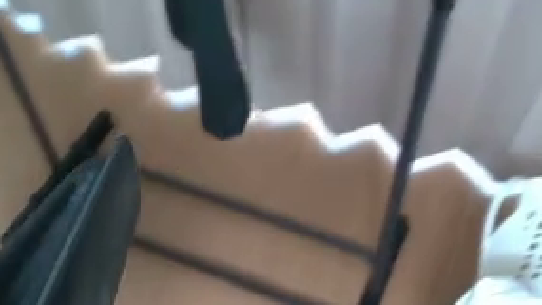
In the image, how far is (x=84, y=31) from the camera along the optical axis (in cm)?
158.5

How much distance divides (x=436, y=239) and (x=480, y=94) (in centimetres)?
33.2

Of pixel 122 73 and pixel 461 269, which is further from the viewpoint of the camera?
pixel 122 73

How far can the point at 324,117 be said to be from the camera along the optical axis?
1.528 m

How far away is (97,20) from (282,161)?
559mm

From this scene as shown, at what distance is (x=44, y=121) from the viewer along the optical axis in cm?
157.5

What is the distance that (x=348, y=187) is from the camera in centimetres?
143.2

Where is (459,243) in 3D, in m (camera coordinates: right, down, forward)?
(0.424, 0.204, 1.334)

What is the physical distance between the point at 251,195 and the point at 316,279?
10.24 inches

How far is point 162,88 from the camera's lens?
1.632 m

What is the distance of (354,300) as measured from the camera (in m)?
1.254

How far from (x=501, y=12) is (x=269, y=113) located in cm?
65.1

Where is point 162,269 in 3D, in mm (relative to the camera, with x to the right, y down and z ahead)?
(-229, 252, 1316)

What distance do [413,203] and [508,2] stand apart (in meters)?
0.507

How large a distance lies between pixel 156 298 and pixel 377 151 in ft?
2.058

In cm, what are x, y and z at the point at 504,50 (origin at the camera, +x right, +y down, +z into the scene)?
(45.5, -19.7, 116.8)

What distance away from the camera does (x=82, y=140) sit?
1.511m

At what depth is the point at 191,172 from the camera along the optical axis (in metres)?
1.471

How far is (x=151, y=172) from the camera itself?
1.456m
